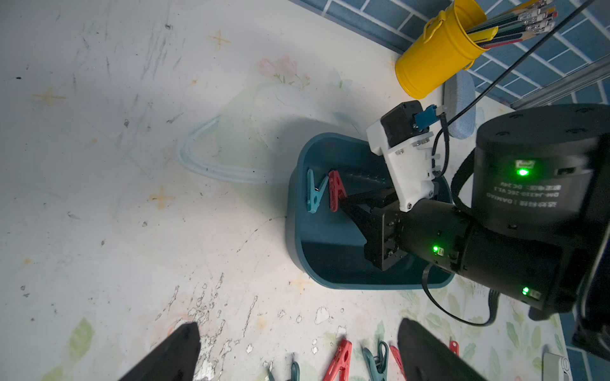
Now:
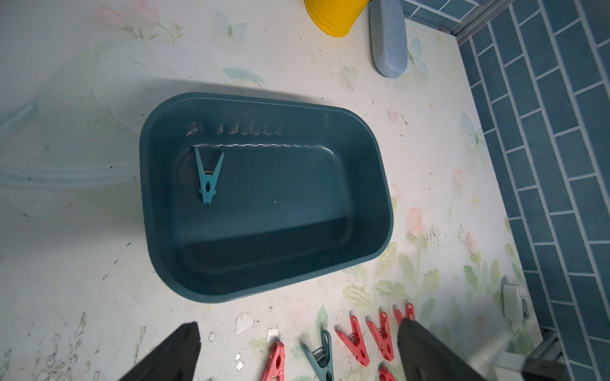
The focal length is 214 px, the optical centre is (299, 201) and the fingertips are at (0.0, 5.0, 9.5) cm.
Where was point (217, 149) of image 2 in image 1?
[325, 173]
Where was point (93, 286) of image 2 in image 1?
[231, 255]
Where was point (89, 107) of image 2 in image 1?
[247, 126]
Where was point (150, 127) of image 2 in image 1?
[305, 152]
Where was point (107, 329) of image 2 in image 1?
[234, 290]
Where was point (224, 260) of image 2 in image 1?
[316, 260]
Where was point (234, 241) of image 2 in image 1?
[325, 247]
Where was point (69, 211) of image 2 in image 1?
[225, 197]
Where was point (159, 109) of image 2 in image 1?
[311, 140]
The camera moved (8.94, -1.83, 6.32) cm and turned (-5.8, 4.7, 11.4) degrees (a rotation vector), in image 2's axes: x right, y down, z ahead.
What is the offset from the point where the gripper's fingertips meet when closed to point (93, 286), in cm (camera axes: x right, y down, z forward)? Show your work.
In image 1: (231, 255)
Lens distortion: small
With the camera's turn undone = (231, 255) rotated by (5.8, -4.7, -11.4) degrees = (223, 248)
Disparity in x = 223 - 93 = 130 px
Pixels from centre = 223 - 299 = -76 px
Depth = (focal length · move right - pixels from centre · move ahead) / disparity = (214 · 8.94 - (-76) · 6.32) / 130 = (1913.16 - (-480.32)) / 130 = 2393.48 / 130 = 18.4 cm
Right of the camera ≈ -17.7 cm
Down from the camera ≈ 6.8 cm
Offset = (right, down, depth) - fingertips = (-17.7, 6.8, 18.4) - (0.0, 5.0, 9.5) = (-17.7, 1.8, 8.9) cm
Is that point where the fingertips would close? no
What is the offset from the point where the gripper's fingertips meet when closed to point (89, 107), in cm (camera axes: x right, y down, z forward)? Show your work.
In image 1: (247, 126)
Lens distortion: small
With the camera's turn undone = (247, 126) rotated by (5.8, -4.7, -11.4) degrees = (208, 113)
Disparity in x = 208 - 89 = 119 px
Pixels from centre = 208 - 299 = -91 px
Depth = (focal length · move right - pixels from centre · move ahead) / disparity = (214 · 8.94 - (-91) · 6.32) / 119 = (1913.16 - (-575.12)) / 119 = 2488.28 / 119 = 20.9 cm
Right of the camera ≈ -20.5 cm
Down from the camera ≈ -8.7 cm
Offset = (right, down, depth) - fingertips = (-20.5, -8.7, 20.9) - (0.0, 5.0, 9.5) = (-20.5, -13.7, 11.4) cm
Is that point where the fingertips would close? no
